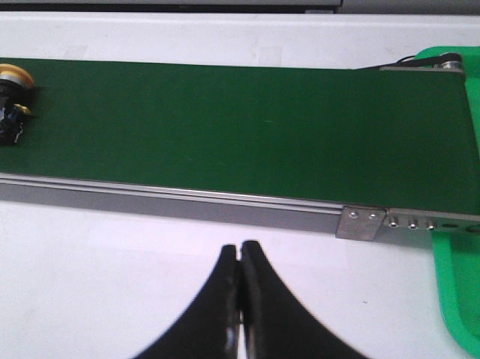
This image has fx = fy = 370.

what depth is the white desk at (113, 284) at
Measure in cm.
36.1 cm.

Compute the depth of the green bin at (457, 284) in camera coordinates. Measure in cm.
32.7 cm.

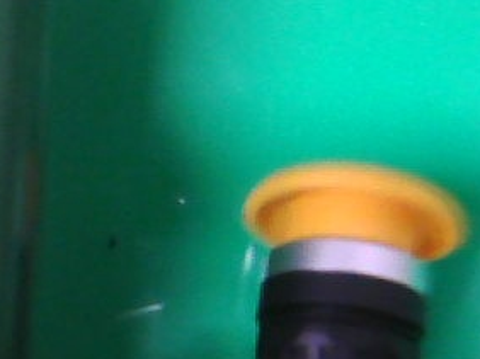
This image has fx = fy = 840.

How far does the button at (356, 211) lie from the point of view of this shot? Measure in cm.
12.4 cm.

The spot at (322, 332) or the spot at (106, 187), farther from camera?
The spot at (106, 187).

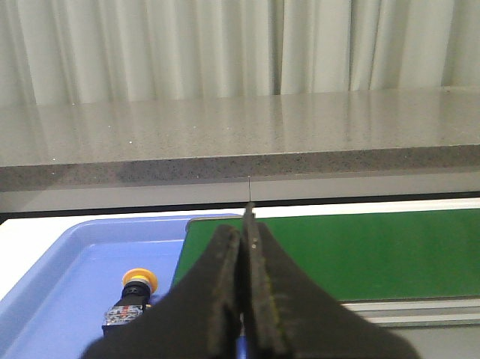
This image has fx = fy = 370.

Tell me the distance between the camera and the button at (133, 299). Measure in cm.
36.9 cm.

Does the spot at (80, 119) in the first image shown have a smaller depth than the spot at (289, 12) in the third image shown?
Yes.

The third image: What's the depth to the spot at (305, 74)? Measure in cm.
120.9 cm.

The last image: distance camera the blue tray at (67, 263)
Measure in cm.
47.8 cm.

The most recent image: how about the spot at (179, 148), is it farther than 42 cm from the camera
Yes.

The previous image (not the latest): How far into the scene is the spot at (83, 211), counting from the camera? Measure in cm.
17.1 cm.

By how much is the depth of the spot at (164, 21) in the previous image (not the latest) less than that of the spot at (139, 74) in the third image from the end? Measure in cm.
22.6 cm.

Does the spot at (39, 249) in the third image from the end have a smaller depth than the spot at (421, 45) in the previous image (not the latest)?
No.

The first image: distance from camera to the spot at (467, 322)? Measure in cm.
31.1 cm.

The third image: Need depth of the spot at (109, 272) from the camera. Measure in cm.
46.7 cm.

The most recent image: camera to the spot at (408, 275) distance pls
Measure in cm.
32.8 cm.

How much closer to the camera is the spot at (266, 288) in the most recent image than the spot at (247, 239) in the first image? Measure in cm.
29.6 cm.

